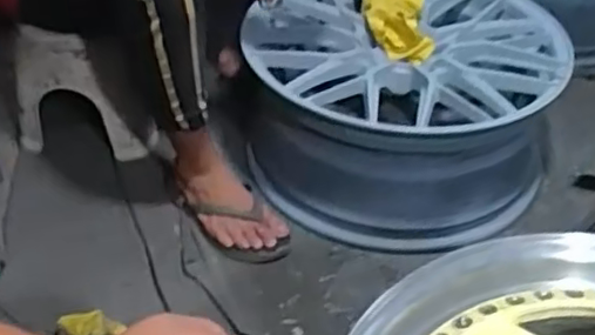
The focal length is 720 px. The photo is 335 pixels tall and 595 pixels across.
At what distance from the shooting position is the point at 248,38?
125.6cm

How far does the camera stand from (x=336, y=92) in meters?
1.120

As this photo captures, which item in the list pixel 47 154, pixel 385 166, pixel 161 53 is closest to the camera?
pixel 161 53

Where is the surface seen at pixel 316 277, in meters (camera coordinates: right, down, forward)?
(0.029, 0.168, 1.113)

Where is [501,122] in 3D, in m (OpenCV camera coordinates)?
(0.295, -0.064, 1.030)

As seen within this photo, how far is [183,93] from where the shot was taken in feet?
3.350

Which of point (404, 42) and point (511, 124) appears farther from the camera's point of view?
point (404, 42)

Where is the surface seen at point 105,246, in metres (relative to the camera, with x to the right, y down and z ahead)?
(-0.298, 0.122, 1.152)

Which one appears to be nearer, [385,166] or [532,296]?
[532,296]

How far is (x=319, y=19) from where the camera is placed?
1.273 meters

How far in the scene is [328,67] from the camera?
115.5 cm

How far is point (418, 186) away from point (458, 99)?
15.1 cm

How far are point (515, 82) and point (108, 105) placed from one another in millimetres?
703

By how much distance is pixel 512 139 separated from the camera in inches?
42.83

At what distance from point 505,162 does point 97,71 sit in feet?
2.292

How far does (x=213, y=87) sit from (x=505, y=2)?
0.615m

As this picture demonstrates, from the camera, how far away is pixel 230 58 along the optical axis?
148.9 centimetres

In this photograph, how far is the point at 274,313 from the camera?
106.5cm

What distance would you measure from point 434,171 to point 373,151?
0.102m

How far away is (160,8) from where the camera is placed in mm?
900

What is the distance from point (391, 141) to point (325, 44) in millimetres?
280

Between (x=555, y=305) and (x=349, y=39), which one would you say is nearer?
(x=555, y=305)

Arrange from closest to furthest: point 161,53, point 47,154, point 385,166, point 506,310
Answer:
point 506,310 < point 161,53 < point 385,166 < point 47,154
